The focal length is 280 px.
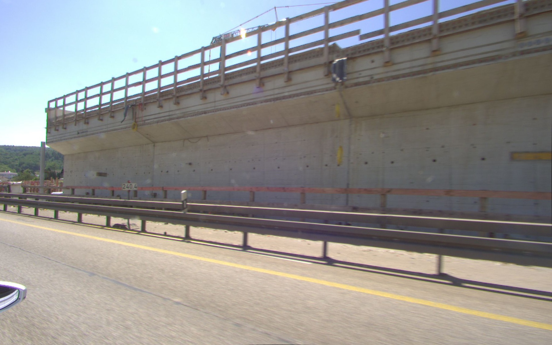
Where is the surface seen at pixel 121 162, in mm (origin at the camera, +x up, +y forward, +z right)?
(871, 16319, -8969)

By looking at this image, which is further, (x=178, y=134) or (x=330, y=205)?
(x=178, y=134)

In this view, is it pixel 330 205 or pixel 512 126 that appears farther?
pixel 330 205

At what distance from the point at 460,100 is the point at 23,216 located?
16660 mm

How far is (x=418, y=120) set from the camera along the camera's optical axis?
321 inches

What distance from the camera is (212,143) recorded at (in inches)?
492

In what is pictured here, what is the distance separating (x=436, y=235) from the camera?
7.83 m

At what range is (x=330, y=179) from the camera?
953cm

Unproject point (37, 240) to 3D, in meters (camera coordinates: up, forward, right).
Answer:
(-1.53, 7.15, -6.05)

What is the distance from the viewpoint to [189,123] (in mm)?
12012

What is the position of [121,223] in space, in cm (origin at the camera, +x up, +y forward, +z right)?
(-158, 1022, -561)

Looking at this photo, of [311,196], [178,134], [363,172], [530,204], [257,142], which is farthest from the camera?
[178,134]

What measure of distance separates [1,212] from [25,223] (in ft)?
17.4

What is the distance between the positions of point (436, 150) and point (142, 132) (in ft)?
41.6

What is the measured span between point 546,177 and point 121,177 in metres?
18.1

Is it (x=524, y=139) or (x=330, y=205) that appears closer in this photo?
(x=524, y=139)

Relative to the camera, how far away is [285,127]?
1051 centimetres

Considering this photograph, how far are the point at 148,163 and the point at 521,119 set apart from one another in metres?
15.0

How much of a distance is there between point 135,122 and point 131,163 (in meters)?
3.06

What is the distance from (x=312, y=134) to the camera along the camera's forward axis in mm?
9901

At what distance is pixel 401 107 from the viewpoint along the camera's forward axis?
823 centimetres

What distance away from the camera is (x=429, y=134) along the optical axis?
8.01 m

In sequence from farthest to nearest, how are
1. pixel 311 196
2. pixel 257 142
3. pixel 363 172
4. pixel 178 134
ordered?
1. pixel 178 134
2. pixel 257 142
3. pixel 311 196
4. pixel 363 172
